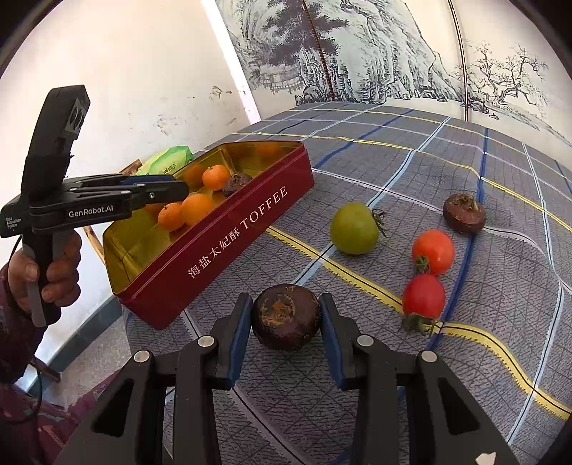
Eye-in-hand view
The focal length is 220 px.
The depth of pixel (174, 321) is 16 centimeters.
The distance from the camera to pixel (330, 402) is 9 centimeters.
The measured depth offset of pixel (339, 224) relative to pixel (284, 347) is 5 centimeters.
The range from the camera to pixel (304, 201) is 23 centimeters.
